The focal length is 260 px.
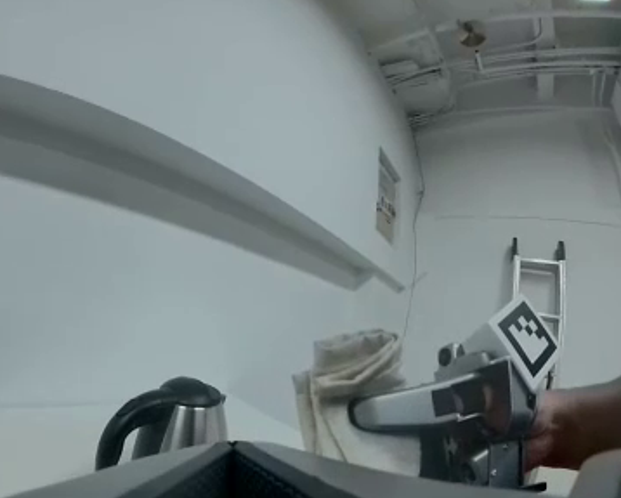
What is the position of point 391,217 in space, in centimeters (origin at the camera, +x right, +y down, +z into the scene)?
(52.4, -21.1, 179.4)

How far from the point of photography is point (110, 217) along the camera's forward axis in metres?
0.538

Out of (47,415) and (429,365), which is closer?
(47,415)

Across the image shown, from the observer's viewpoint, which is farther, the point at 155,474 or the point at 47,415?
the point at 47,415

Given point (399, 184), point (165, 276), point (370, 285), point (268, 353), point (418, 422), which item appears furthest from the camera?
point (399, 184)

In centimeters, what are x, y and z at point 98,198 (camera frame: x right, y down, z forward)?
(-49.4, -15.4, 51.5)

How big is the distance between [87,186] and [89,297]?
27.6 centimetres

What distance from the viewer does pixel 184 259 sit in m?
0.704

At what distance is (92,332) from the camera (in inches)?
18.67

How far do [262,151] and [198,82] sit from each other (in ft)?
0.853

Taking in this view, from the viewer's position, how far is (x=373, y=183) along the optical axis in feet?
4.890

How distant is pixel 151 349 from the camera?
23.61 inches

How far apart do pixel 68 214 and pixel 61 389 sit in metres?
0.442

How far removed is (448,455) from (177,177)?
811mm

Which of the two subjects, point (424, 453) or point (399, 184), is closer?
point (424, 453)

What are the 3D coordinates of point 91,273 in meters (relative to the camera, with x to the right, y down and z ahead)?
(-0.515, 0.030, 0.488)

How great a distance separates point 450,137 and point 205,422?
273.4 centimetres

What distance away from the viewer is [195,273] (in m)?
0.730

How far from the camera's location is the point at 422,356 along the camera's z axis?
1803 mm

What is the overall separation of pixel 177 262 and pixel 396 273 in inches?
56.41

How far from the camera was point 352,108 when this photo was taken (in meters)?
1.358

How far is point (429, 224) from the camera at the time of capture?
7.035 ft

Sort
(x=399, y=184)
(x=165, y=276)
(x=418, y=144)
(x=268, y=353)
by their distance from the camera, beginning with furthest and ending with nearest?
(x=418, y=144) > (x=399, y=184) > (x=268, y=353) > (x=165, y=276)
